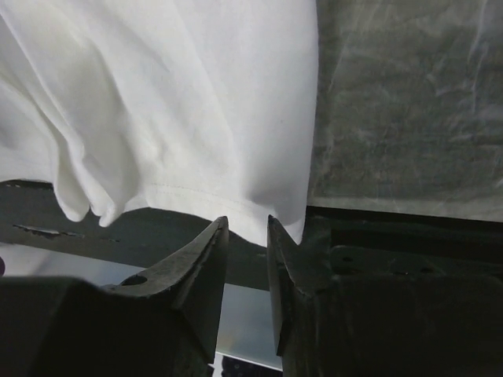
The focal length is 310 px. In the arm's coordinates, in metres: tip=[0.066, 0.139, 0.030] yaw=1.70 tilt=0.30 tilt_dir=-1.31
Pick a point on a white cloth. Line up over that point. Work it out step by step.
White cloth: pixel (174, 105)
Where the gripper would land: (253, 207)
Error right in the picture ≈ -0.036 m
Error up in the picture ≈ 0.050 m
Picture right, in the arm's axes = (cos(yaw), sin(yaw)) = (cos(1.70), sin(1.70)) = (-0.129, 0.992)
Picture up, in the arm's axes = (-sin(yaw), cos(yaw)) = (-0.992, -0.129)
Move = error right · picture right + error up · picture up = -0.036 · (-0.129, 0.992) + 0.050 · (-0.992, -0.129) = (-0.045, -0.042) m
Goal = tip + move = (0.066, 0.139) + (-0.045, -0.042) = (0.021, 0.097) m
Length of the move = √((-0.045)² + (-0.042)²) = 0.062 m
Already lined up (within 0.02 m)? 0.062 ≥ 0.02, so no
